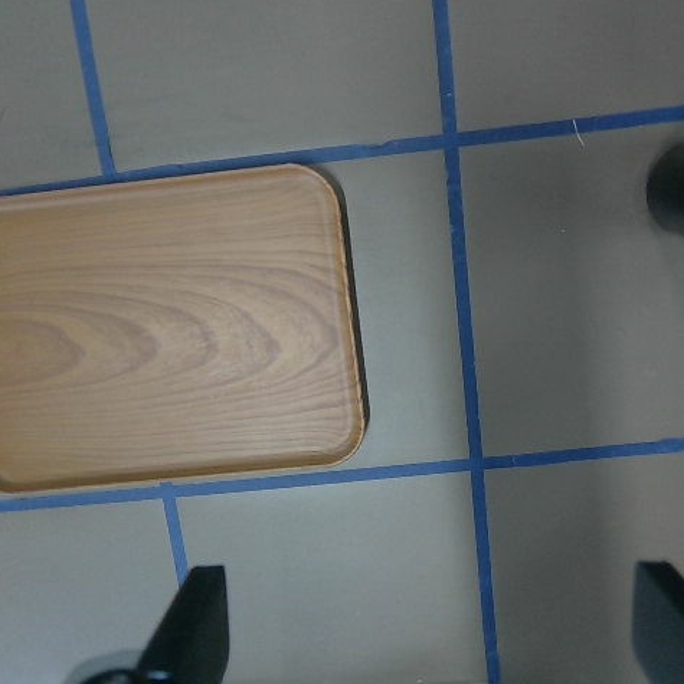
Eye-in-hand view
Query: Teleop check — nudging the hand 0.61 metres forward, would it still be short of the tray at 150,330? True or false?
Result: false
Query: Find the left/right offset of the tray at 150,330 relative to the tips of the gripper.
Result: left by 0.178 metres
